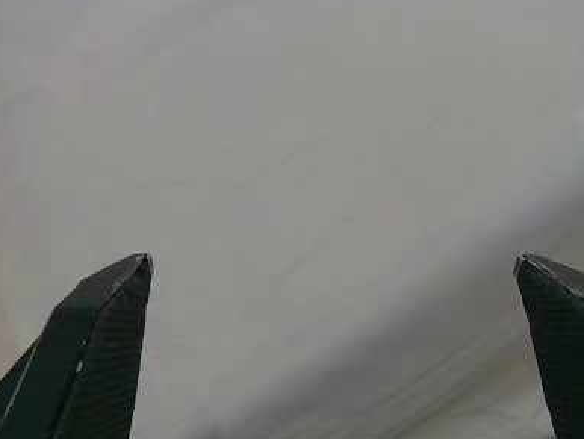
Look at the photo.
Question: Quick one: depth of the point at column 377, row 409, in m?
Answer: 0.269 m

Question: Let me know whether the point at column 129, row 183 is farther from the camera than 0.67 m.
Answer: no

Question: What's the difference between how far the point at column 549, row 324 is and how far the point at column 61, row 342 is from the camera, in m?
Answer: 0.021 m

Question: What distance is the beige sheet located at column 327, row 65 from the camera at, in m?
Answer: 0.300 m

Question: the depth at the point at column 528, row 427, in m?
Answer: 0.366 m

Question: Can you tell how far the point at column 298, row 255 is from the camera, in m?
Answer: 0.253 m

Question: Work out how far the point at column 135, row 339 is from the camera's viewpoint. In m, please.
Answer: 0.101 m

